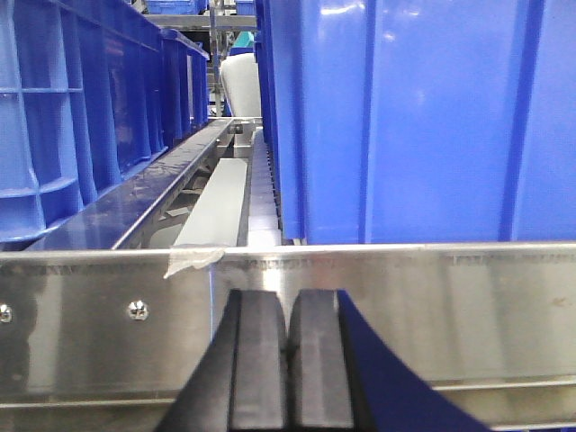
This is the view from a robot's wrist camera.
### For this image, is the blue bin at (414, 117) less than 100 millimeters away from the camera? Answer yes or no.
no

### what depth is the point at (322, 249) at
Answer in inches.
about 8.3 inches

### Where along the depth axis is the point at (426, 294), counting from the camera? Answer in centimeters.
about 21.4 centimeters

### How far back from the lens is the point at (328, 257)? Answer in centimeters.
about 21.6 centimeters

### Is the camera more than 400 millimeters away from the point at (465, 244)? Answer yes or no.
no

